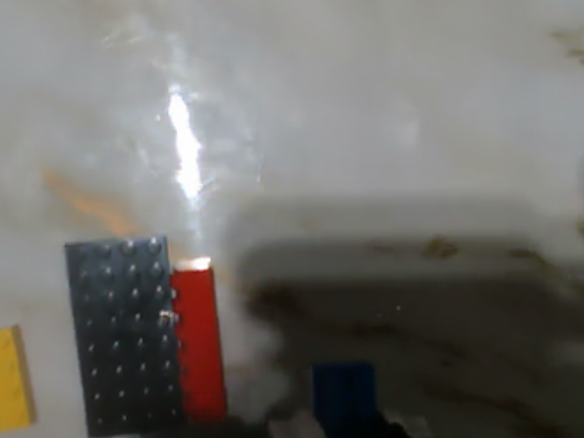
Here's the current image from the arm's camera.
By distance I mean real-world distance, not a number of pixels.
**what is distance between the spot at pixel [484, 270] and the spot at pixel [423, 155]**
It comes to 0.042 meters.

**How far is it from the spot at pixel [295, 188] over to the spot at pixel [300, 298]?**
Close to 0.035 meters.

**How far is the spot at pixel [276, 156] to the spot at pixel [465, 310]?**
roughly 0.078 meters

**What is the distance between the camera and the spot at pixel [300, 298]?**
Close to 0.254 meters.

